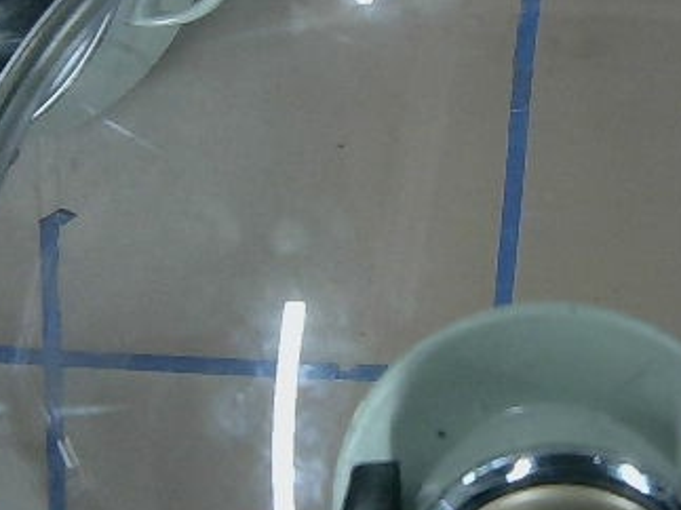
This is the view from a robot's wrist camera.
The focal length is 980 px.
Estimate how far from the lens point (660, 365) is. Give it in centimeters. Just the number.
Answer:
15.2
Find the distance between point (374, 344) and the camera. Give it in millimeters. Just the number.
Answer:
529
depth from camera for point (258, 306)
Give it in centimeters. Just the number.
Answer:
53.0
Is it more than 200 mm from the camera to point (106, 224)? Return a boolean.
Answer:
true
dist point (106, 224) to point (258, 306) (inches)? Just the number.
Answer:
3.5
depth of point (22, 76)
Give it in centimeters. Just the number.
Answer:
19.7
